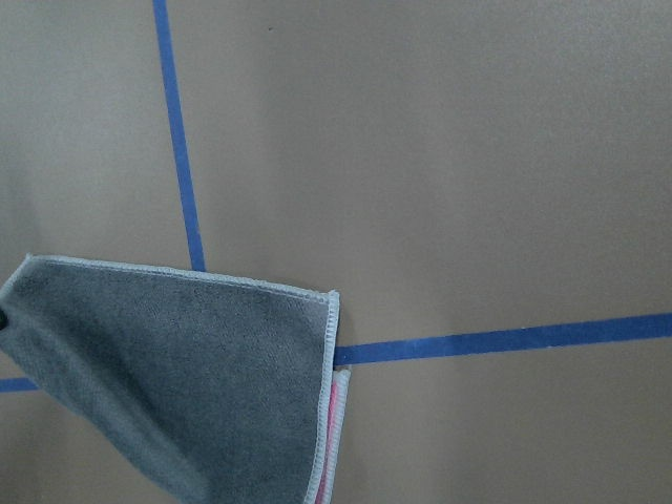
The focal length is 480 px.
How far into the scene is the point at (496,288), counting from the camera in centimeters?
About 23.2 centimetres.

Along the viewing direction, how far away is the point at (612,393) in centimeters?
About 21.3 centimetres.

Measure the straight-line distance from the point at (496,288) to the point at (504,250). [centimeters]
About 1.8 centimetres.

What depth would a depth sensor at the camera report for the point at (34,155) in centimeters?
About 35.2 centimetres.

what depth is the point at (351,375) at
[centimeters]
About 25.8 centimetres.

how far the point at (34,155) from the point at (612,393)
[centimeters]
About 39.2 centimetres.

How far into the scene is the point at (484,403), counting from the camera in centimeters?
About 23.3 centimetres.

Check whether the distance from the camera to the point at (454,299) is below 50 centimetres. Answer yes or no.
Yes.

